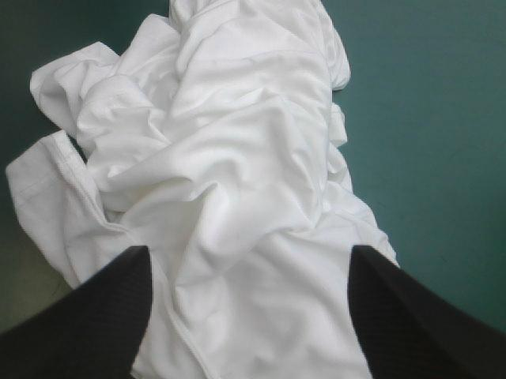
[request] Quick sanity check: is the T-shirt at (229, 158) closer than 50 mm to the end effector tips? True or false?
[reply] False
